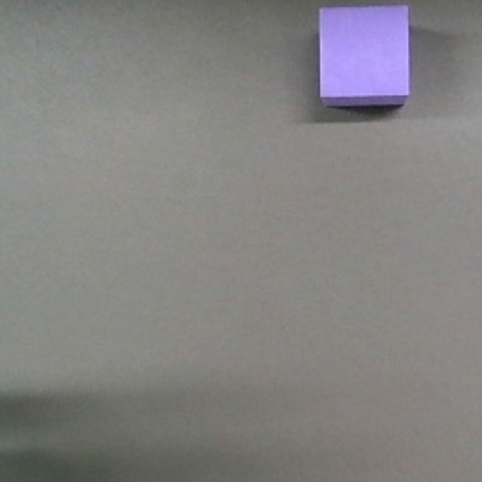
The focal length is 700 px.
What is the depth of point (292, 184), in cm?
54.5
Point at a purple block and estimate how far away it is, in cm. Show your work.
Position in the image: (364, 40)
Edges: (363, 8), (366, 105)
Apparent size = sqrt((366 - 363)^2 + (105 - 8)^2) = 97 px
Physical size: about 6.4 cm
Depth = focal length * physical size / apparent size = 700 * 6.4 / 97 = 46.2 cm
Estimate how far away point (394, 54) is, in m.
0.474
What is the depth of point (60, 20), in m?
0.534
